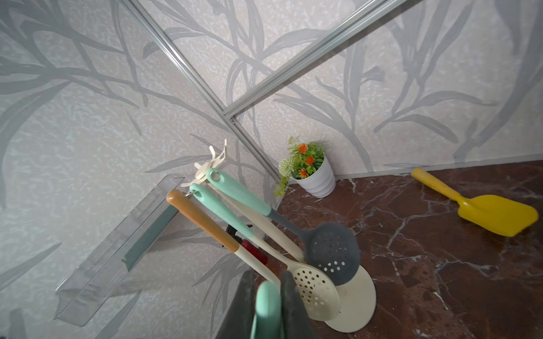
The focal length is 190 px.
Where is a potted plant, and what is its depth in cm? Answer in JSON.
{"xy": [306, 166], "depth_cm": 60.6}
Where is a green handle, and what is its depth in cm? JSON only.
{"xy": [227, 184], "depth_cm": 23.9}
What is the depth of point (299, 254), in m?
0.345
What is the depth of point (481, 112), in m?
0.385
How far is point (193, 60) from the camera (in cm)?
65.5
